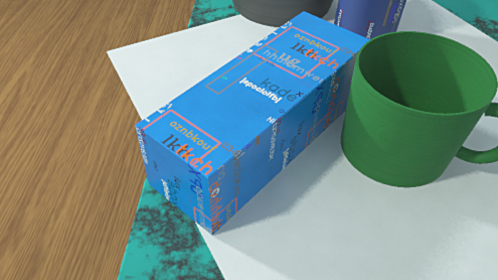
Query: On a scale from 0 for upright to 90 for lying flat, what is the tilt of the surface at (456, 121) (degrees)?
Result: 2
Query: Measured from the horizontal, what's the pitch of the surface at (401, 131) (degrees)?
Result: 88
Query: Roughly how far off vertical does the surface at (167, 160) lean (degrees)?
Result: 0
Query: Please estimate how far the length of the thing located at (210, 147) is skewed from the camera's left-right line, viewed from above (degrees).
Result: 49
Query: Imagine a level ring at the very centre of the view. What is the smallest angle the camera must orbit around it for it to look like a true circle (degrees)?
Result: 43
